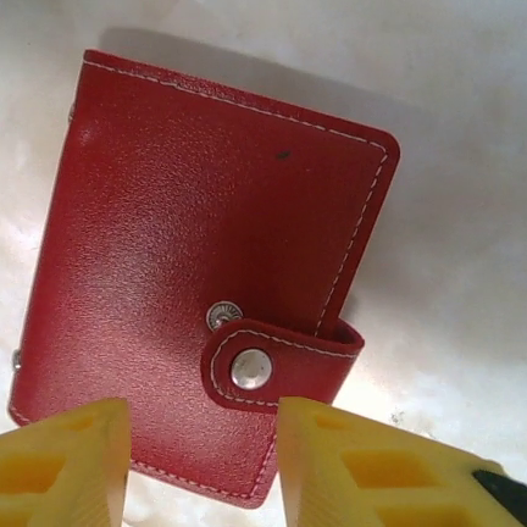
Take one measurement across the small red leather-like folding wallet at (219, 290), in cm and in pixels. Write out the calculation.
Actual span ≈ 7.5 cm
Edge pixels: (41, 248), (340, 319)
Apparent span = √((340 - 41)² + (319 - 248)²) = 307 px
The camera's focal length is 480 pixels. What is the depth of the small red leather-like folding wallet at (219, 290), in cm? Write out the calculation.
Distance from the camera = focal length × actual span / apparent span = 480 × 7.5 / 307 = 11.7 cm
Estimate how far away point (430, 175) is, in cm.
11.5
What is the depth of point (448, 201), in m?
0.12
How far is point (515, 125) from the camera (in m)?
0.11
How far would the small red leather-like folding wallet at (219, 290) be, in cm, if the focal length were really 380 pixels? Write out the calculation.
Distance from the camera = focal length × actual span / apparent span = 380 × 7.5 / 307 = 9.3 cm
